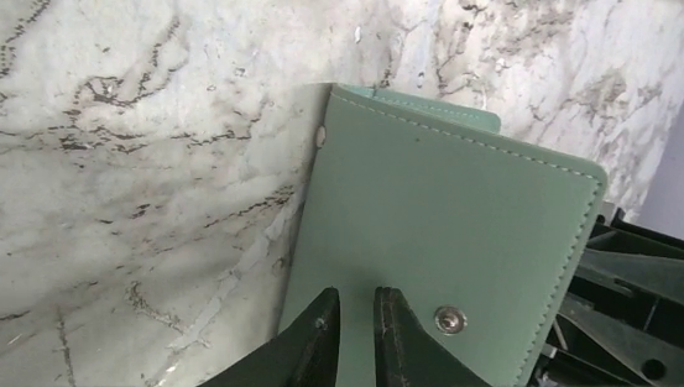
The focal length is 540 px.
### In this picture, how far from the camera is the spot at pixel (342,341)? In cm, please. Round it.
I'd say 16 centimetres.

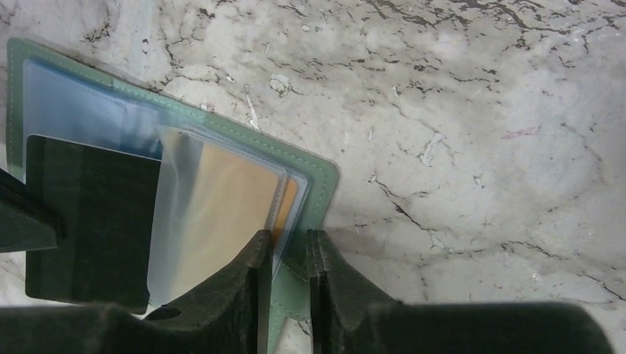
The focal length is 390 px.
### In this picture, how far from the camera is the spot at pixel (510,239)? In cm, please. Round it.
I'd say 13 centimetres.

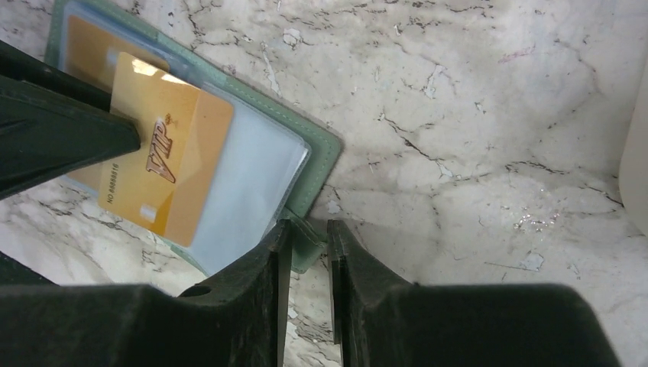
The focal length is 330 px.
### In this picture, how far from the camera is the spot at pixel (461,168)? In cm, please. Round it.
I'd say 13 centimetres.

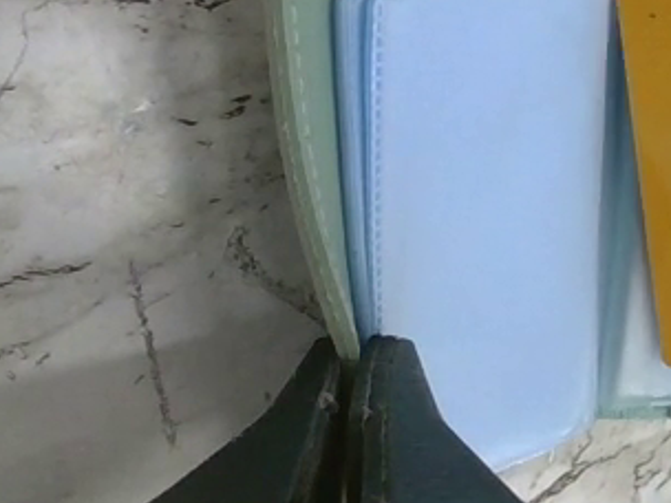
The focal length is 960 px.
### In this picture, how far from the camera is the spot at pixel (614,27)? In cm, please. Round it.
I'd say 16 centimetres.

